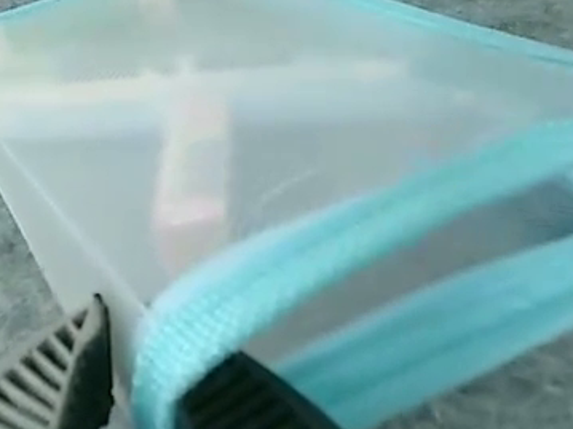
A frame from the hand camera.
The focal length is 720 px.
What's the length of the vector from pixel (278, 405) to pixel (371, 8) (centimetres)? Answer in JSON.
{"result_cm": 17.8}

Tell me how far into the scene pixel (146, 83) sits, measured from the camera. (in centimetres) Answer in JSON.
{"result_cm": 22.8}

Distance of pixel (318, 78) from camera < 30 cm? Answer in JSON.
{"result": true}

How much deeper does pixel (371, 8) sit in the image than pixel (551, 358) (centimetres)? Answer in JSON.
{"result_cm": 4.3}

